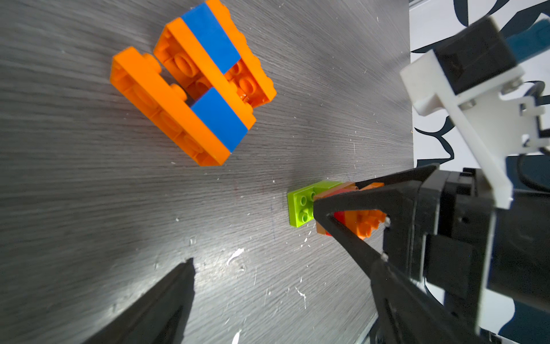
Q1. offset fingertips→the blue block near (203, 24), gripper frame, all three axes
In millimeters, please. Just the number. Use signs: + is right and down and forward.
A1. [-42, -105, 65]

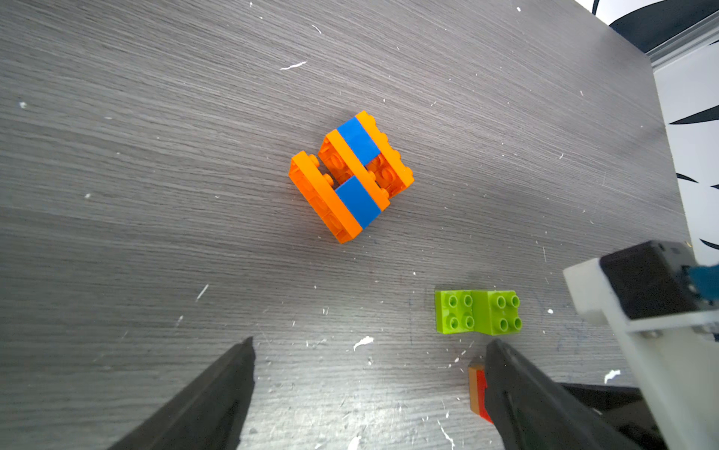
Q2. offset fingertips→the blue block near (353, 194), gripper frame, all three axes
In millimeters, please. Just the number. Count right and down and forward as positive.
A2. [-7, -23, 99]

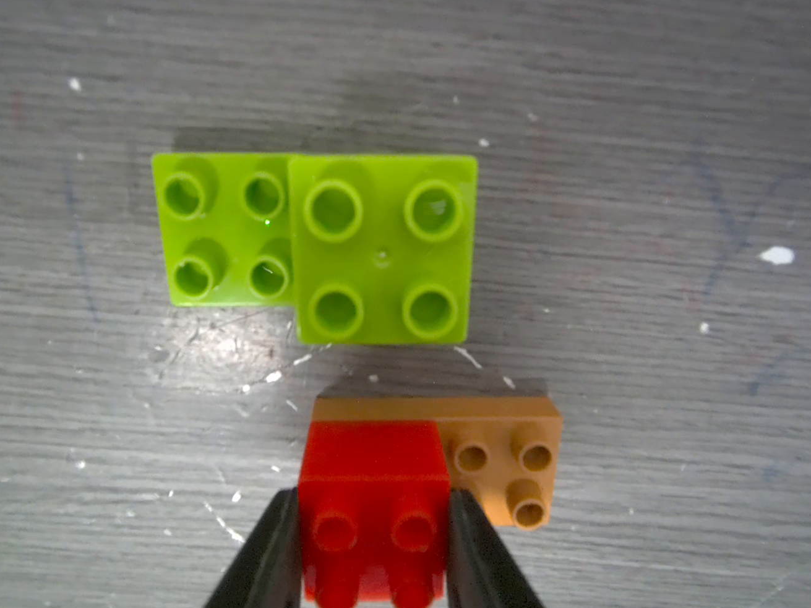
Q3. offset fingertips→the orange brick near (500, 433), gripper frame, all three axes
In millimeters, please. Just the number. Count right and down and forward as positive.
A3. [26, -11, 11]

